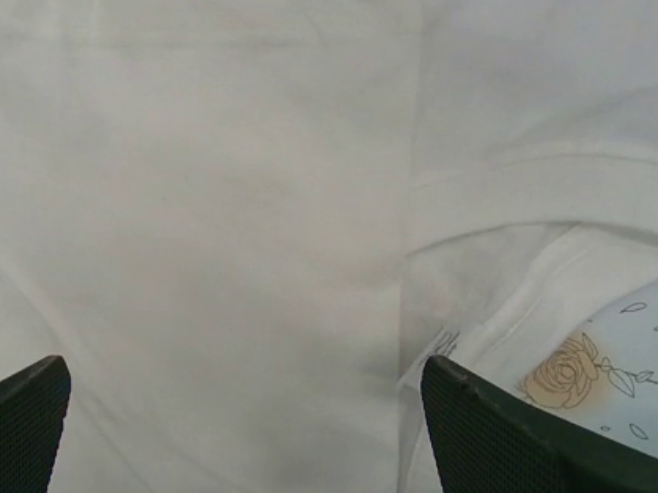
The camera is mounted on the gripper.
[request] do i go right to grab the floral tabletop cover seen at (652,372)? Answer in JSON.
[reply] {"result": true}
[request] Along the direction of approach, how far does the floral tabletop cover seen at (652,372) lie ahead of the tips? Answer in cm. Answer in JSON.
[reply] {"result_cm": 3.6}
